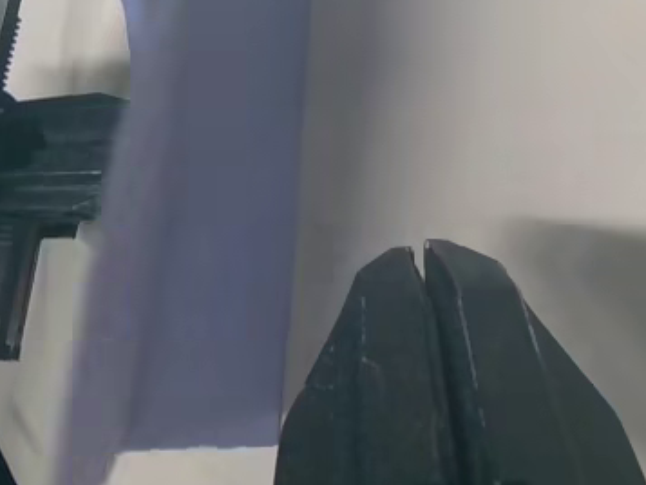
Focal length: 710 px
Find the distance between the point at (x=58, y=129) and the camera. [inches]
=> 8.2
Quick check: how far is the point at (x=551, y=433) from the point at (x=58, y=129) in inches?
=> 7.1
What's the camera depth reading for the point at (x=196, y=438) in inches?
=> 5.8
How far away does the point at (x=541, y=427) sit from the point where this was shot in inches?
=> 2.5
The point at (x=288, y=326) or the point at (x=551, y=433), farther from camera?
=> point at (x=288, y=326)
